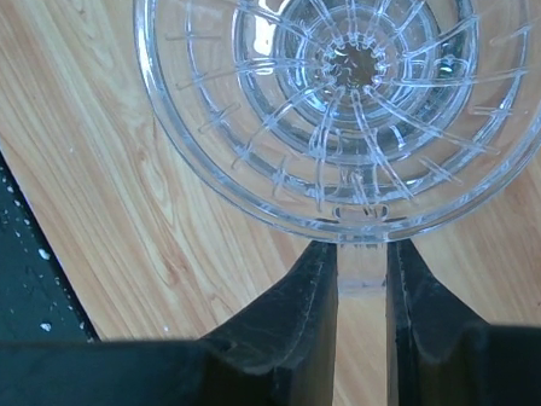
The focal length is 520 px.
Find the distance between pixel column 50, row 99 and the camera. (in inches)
12.6 inches
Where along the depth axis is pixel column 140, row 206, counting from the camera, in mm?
320 millimetres
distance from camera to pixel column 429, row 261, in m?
0.293 metres
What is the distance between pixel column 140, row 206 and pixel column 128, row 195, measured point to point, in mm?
9 millimetres
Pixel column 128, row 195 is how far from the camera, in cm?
32.0 centimetres
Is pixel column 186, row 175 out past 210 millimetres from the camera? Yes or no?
yes
